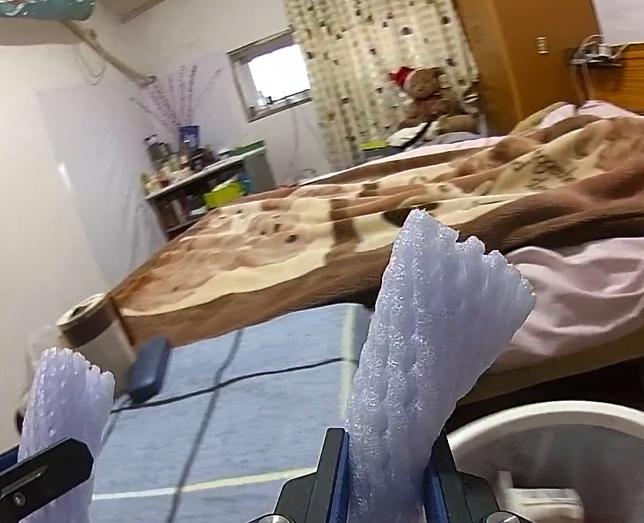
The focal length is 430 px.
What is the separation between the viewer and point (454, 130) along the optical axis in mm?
2403

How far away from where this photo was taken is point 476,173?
111.0 centimetres

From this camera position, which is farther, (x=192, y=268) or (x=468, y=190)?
(x=192, y=268)

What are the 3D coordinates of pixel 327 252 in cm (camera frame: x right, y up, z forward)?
(1.2, 2.0, 94.7)

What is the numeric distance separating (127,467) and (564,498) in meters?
0.419

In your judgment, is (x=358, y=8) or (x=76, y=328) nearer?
(x=76, y=328)

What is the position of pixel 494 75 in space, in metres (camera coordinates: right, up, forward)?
(0.867, 1.027, 2.026)

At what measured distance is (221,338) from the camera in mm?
602

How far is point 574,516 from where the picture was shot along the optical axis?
0.227 meters

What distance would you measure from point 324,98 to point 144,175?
123.0 centimetres

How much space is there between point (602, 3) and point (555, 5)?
9.44 inches

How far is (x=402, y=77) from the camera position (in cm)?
252.9

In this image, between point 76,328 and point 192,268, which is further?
point 192,268

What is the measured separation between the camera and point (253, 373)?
18.70 inches

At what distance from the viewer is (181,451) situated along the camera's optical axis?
39.2 centimetres

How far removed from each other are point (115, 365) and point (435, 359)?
0.571 meters

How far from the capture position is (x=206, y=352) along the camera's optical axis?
578mm

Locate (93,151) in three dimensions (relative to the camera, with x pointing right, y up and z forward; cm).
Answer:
(-129.1, 66.4, 215.5)

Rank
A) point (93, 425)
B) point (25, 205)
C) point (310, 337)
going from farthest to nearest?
point (25, 205), point (310, 337), point (93, 425)

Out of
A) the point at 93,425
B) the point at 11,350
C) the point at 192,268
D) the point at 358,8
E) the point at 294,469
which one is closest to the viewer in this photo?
the point at 93,425

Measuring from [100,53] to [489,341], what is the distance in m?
2.978

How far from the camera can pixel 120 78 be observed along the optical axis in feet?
8.185
